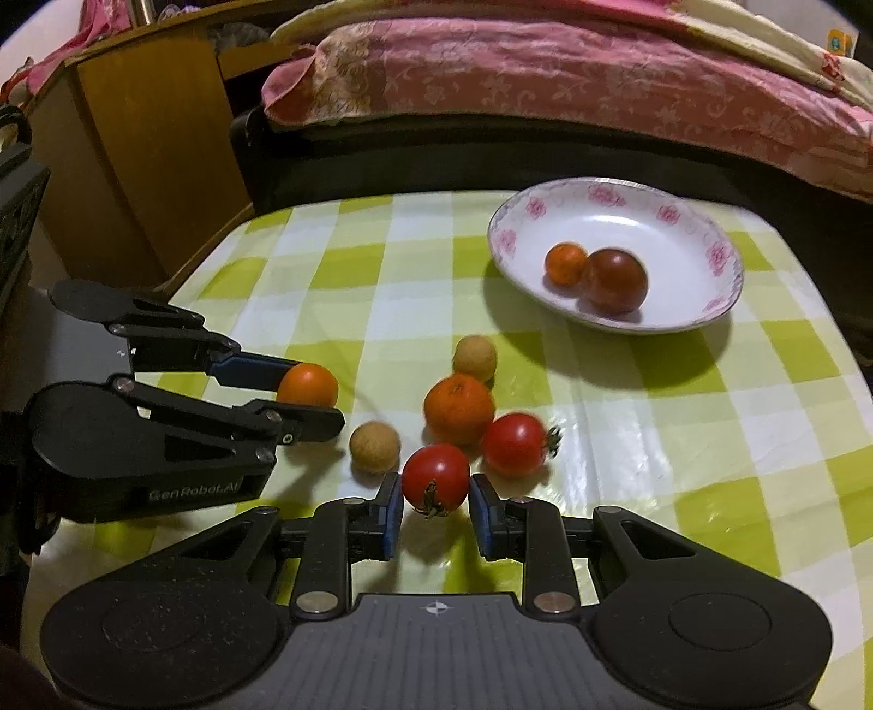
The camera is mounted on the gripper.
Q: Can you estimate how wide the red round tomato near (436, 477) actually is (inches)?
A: Probably around 0.9 inches.
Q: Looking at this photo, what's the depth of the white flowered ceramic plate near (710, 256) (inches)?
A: Approximately 9.3 inches.
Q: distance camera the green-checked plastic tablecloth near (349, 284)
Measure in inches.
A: 11.5 inches, roughly.
